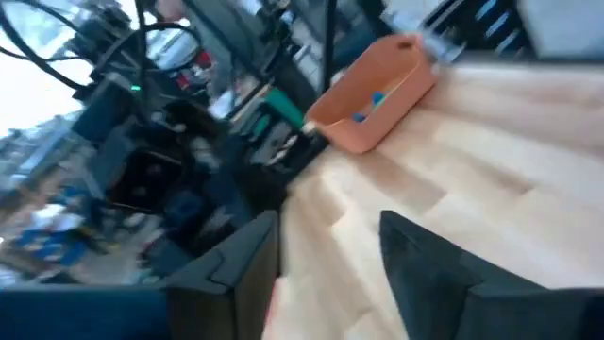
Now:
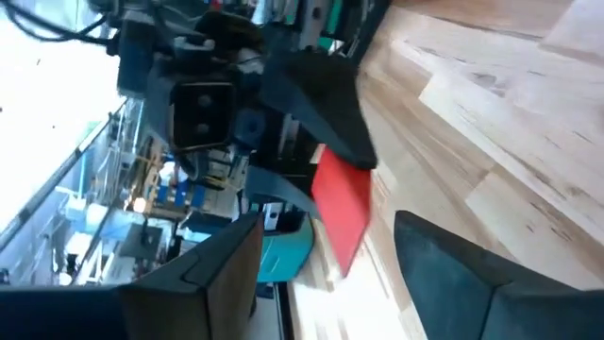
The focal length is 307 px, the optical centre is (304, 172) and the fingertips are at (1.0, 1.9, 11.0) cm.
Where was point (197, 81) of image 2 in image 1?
[156, 152]
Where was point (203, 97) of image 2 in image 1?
[155, 165]
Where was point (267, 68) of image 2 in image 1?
[222, 169]
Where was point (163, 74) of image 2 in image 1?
[130, 135]
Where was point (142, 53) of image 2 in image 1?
[113, 108]
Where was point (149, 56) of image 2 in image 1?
[120, 114]
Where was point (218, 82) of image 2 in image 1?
[173, 159]
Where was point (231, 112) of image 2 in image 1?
[172, 185]
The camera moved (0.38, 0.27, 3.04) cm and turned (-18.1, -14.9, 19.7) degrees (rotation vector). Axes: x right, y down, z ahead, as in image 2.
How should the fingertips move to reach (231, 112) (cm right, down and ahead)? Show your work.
Same point in image 1: (172, 185)
Lens distortion: small, but there's too little parallax to triangulate reliably
Depth by eye ~ 20.0 cm
Right of the camera = (x - centre x) * depth / focal length = (231 - 304) * 20.0 / 307 = -4.8 cm
Down from the camera = (y - centre y) * depth / focal length = (112 - 172) * 20.0 / 307 = -3.9 cm
From the fingertips = (right, down, depth) - fingertips = (-4.8, -3.9, 20.0) - (1.0, 1.9, 11.0) = (-5.8, -5.8, 9.0) cm
Would the fingertips close on that exact spot? no
